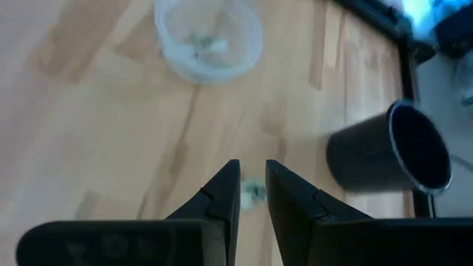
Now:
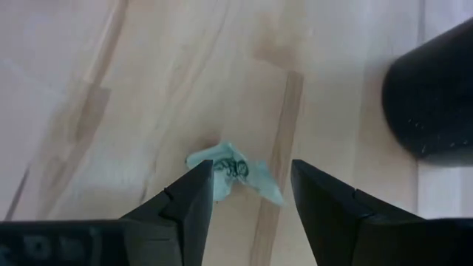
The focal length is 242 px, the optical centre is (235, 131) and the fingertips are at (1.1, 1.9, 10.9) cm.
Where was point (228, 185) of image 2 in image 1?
[252, 201]
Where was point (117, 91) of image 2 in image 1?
[193, 146]
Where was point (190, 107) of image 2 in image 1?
[230, 156]
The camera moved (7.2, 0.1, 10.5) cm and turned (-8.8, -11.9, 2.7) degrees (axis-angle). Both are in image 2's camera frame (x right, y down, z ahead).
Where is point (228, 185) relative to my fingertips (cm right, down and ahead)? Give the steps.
Match in image 1: (252, 201)
Lens distortion: small
Without the rotation = (252, 201) rotated by (8.8, 11.9, -2.7) degrees = (305, 162)
Disparity in x = 305 - 228 = 77 px
Pixels from centre = 305 - 235 = 70 px
Depth = (focal length · move right - pixels from centre · move ahead) / disparity = (242 · 7.2 - 70 · 10.5) / 77 = (1742.4 - 735) / 77 = 1007.4 / 77 = 13.1 cm
Right of the camera = (x - centre x) · depth / focal length = (228 - 235) · 13.1 / 242 = -0.4 cm
Down from the camera = (y - centre y) · depth / focal length = (185 - 131) · 13.1 / 242 = 2.9 cm
From the fingertips = (right, down, depth) - fingertips = (-0.4, 2.9, 13.1) - (1.1, 1.9, 10.9) = (-1.5, 1.0, 2.2) cm
Would closing now pinch that exact spot? no
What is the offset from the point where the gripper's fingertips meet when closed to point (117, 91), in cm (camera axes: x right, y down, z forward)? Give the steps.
Match in image 1: (193, 146)
Lens distortion: small
Without the rotation = (193, 146) rotated by (8.8, 11.9, -2.7) degrees = (244, 109)
Disparity in x = 244 - 117 = 127 px
Pixels from centre = 244 - 235 = 9 px
Depth = (focal length · move right - pixels from centre · move ahead) / disparity = (242 · 7.2 - 9 · 10.5) / 127 = (1742.4 - 94.5) / 127 = 1647.9 / 127 = 13.0 cm
Right of the camera = (x - centre x) · depth / focal length = (117 - 235) · 13.0 / 242 = -6.3 cm
Down from the camera = (y - centre y) · depth / focal length = (91 - 131) · 13.0 / 242 = -2.1 cm
From the fingertips = (right, down, depth) - fingertips = (-6.3, -2.1, 13.0) - (1.1, 1.9, 10.9) = (-7.4, -4.0, 2.1) cm
Would closing now pinch that exact spot? no
